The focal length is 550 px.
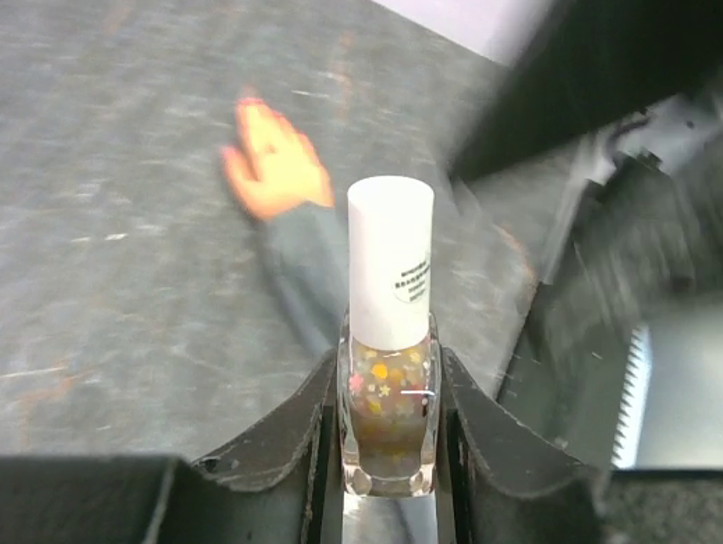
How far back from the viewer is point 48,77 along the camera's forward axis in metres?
0.572

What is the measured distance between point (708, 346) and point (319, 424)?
0.576m

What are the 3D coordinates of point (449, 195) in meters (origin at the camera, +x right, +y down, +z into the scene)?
(0.095, -0.082, 0.589)

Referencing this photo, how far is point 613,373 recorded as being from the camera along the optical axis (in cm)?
49.9

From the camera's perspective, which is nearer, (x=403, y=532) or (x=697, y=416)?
(x=403, y=532)

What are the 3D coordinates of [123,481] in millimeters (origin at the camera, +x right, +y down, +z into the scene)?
(-15, 13, 34)

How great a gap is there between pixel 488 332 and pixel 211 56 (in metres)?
0.438

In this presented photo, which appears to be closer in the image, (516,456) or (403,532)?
(516,456)

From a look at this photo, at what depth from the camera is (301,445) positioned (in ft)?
0.290

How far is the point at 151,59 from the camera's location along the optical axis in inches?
24.27

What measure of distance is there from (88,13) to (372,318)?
2.248 feet

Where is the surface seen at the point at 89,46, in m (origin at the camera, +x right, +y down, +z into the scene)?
(-0.290, -0.241, 0.609)

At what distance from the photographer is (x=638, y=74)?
0.123 m

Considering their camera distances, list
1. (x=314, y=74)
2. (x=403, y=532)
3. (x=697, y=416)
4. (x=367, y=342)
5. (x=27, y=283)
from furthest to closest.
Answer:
(x=314, y=74), (x=697, y=416), (x=27, y=283), (x=403, y=532), (x=367, y=342)

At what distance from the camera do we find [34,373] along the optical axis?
409 millimetres

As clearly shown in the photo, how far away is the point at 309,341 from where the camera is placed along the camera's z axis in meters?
0.440

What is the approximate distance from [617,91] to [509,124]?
0.089 ft

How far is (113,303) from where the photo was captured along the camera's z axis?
0.450m

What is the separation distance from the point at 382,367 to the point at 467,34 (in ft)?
2.502

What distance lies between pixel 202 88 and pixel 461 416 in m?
0.581

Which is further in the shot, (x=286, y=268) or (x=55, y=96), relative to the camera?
(x=55, y=96)

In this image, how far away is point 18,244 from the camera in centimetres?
46.4

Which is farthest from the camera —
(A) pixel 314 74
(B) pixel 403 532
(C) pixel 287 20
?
(C) pixel 287 20
